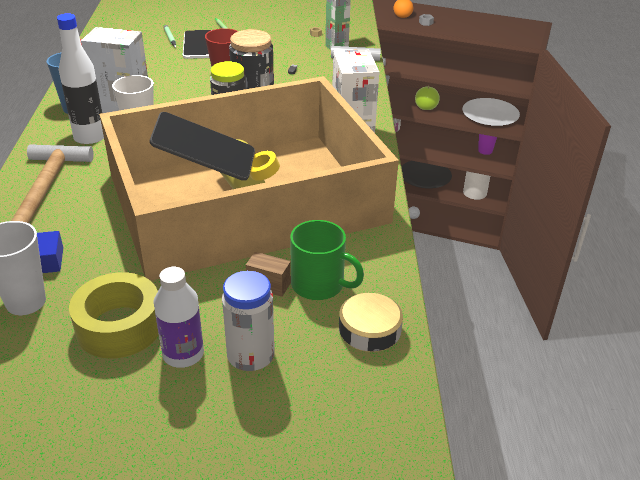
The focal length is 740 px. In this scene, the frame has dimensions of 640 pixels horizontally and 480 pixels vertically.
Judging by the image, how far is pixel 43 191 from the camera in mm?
1230

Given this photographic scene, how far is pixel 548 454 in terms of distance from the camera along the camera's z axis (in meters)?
1.978

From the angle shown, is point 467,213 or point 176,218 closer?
point 176,218

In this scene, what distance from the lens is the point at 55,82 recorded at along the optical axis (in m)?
1.423

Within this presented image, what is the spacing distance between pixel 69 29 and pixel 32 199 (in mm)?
299

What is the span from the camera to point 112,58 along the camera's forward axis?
4.508 ft

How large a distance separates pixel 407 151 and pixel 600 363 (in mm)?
926

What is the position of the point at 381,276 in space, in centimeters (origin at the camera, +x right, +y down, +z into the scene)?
(9.1, 5.4, 110.5)

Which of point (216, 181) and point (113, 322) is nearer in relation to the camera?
point (113, 322)

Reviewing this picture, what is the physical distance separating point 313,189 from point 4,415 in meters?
0.511

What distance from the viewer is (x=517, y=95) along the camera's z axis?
2283 mm

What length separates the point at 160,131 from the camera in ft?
3.710

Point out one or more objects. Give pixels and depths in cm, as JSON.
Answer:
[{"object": "can", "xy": [370, 322], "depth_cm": 98.0}]

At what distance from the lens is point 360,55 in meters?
1.331

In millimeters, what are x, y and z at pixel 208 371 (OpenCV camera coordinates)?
(-143, 169, 955)

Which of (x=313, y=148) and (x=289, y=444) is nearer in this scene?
(x=289, y=444)

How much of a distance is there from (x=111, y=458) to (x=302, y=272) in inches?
13.78

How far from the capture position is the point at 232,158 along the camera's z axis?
116.1 centimetres
